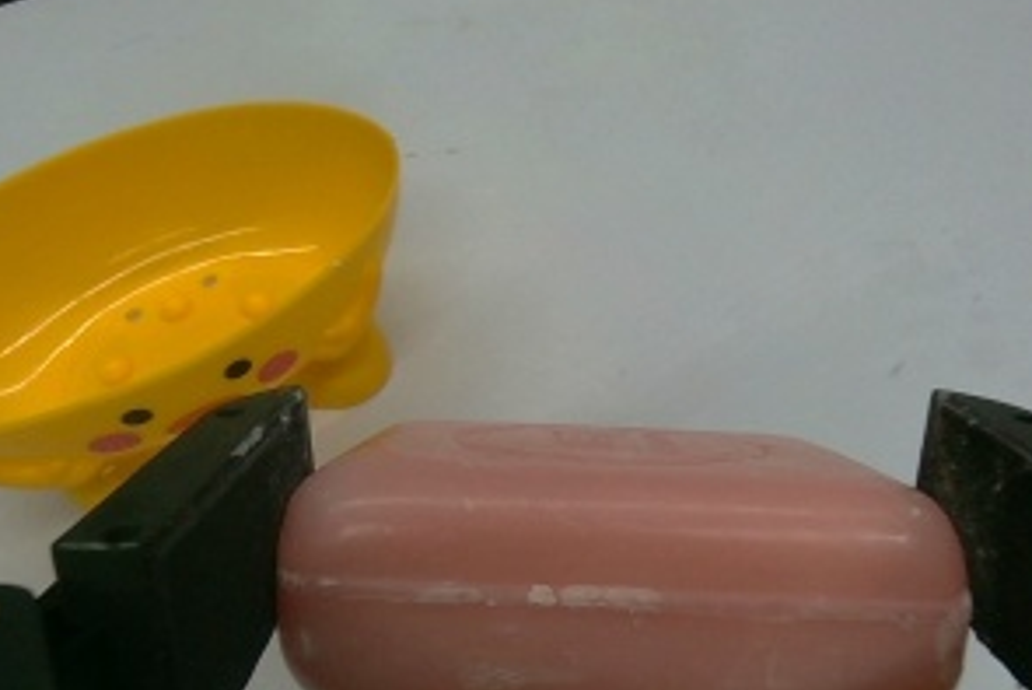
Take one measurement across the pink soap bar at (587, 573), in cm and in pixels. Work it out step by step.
Real size ~ 6.8 cm
Edge pixels: (280, 562), (962, 588)
Apparent size = sqrt((962 - 280)**2 + (588 - 562)**2) = 682 px
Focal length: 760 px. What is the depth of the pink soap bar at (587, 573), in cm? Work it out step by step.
Distance = focal length * real size / apparent size = 760 * 6.8 / 682 = 7.6 cm
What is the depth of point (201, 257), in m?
0.196
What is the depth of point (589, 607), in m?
0.074
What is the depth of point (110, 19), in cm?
30.3
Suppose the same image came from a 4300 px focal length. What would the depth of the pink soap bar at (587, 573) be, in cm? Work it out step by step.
Distance = focal length * real size / apparent size = 4300 * 6.8 / 682 = 42.9 cm
